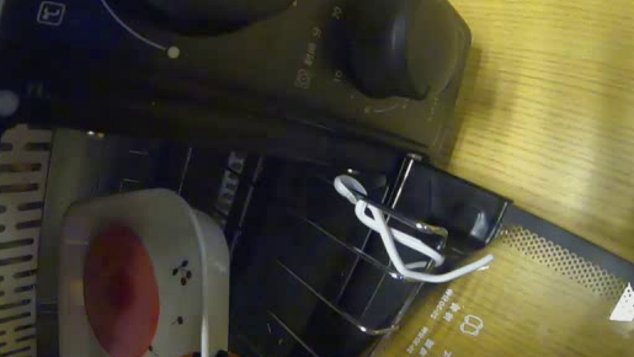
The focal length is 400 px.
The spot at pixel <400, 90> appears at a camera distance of 11 centimetres.
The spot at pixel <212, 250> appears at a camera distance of 13 centimetres.
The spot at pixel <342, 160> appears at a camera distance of 13 centimetres.
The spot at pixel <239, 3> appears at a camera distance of 6 centimetres.
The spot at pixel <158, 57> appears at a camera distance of 7 centimetres.
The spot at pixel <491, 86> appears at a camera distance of 15 centimetres.
